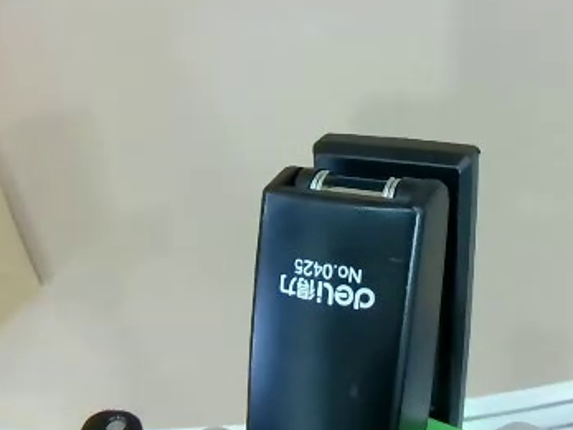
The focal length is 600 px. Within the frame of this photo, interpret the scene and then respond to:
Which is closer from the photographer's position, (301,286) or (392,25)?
(301,286)

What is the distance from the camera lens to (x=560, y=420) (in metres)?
0.490

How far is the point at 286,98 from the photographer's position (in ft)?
0.971

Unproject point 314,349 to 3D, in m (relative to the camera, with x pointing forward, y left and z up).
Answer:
(0.092, -0.004, -0.021)

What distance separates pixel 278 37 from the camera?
0.285 metres

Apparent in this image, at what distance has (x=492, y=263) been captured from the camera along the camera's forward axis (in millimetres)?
308

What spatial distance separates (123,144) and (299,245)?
0.832ft

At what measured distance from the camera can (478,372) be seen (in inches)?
13.21

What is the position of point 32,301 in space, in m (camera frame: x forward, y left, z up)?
(0.384, 0.175, -0.059)

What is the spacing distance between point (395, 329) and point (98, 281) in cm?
30.9

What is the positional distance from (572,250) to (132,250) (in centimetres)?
25.0

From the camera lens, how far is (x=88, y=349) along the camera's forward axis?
38.9 cm

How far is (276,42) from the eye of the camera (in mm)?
286

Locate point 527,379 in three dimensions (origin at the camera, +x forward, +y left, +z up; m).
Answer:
(0.331, -0.143, -0.100)

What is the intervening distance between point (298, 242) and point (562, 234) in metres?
0.247

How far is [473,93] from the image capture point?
10.89 inches

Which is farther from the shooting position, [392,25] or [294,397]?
[392,25]

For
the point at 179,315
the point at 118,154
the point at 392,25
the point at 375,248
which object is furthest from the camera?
the point at 179,315

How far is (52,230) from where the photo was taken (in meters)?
0.357

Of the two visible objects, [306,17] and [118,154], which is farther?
[118,154]

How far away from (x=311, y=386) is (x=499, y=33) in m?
0.225

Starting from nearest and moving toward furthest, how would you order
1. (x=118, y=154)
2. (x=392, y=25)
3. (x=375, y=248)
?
(x=375, y=248), (x=392, y=25), (x=118, y=154)

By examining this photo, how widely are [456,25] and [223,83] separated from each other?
0.119 metres
